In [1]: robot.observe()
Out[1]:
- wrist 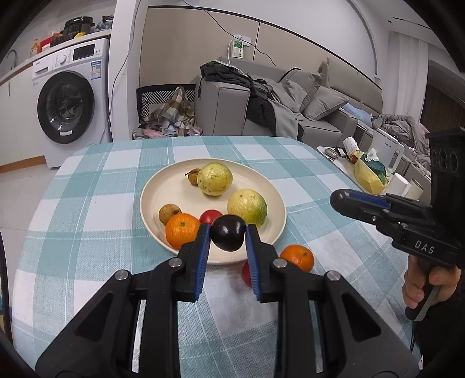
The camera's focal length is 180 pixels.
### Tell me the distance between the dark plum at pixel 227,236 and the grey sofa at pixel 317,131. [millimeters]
About 1321 mm.

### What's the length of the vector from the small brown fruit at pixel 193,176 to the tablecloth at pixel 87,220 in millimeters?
Around 178 mm.

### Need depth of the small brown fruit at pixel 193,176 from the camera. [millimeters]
About 271 mm from the camera.

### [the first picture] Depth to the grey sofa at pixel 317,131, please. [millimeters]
It's 1174 mm away.

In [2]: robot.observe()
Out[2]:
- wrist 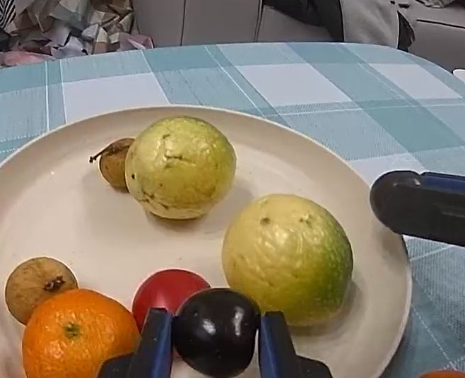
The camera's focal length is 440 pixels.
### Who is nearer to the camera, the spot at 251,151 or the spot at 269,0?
Should be the spot at 251,151.

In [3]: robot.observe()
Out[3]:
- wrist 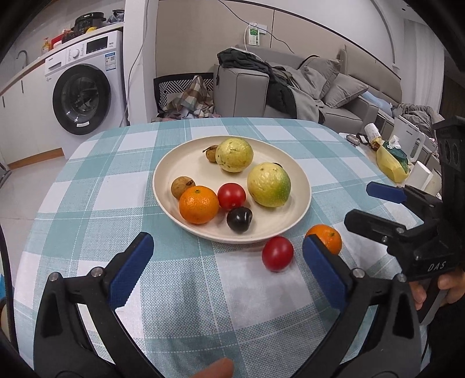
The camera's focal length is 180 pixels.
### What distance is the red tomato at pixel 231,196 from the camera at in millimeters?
Its depth is about 183 mm.

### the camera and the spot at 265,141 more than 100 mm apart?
yes

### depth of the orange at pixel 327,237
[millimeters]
The camera is 141 mm from the orange at pixel 327,237.

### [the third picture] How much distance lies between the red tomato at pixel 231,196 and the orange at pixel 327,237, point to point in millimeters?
Just about 104 mm.

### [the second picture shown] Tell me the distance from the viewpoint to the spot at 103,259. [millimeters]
It's roughly 186 mm from the lens.

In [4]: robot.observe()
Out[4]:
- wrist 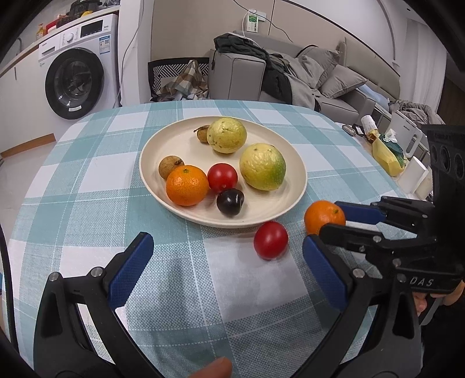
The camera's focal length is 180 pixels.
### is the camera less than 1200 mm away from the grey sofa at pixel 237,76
yes

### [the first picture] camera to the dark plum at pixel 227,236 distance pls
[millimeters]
112 mm or so.

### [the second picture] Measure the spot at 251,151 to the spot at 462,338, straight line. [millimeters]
Just about 153 mm.

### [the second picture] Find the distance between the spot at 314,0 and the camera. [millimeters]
Somewhere near 909 mm.

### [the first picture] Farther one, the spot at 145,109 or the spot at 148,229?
The spot at 145,109 is the more distant one.

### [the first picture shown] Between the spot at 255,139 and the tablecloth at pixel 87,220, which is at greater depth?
The farther one is the spot at 255,139.

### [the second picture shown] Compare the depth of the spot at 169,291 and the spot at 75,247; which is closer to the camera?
Looks like the spot at 169,291.

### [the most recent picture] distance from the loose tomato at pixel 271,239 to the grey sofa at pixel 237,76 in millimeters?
I get 879 mm.

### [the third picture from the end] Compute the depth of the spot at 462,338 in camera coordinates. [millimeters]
Estimated at 176 mm.

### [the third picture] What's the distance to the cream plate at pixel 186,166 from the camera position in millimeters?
About 254 mm.

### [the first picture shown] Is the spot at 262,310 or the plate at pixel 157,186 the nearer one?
That would be the spot at 262,310.

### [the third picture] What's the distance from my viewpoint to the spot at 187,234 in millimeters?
I'd estimate 177 mm.

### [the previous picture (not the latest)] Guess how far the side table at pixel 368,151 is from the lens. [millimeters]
Estimated at 609 mm.

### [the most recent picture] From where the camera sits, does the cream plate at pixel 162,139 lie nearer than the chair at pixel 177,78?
yes

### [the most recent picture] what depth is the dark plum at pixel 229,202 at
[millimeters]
That's 157 mm.

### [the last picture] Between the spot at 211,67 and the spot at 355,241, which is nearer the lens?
That's the spot at 355,241.

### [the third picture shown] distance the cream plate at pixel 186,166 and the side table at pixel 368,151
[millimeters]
Roughly 786 mm in a straight line.

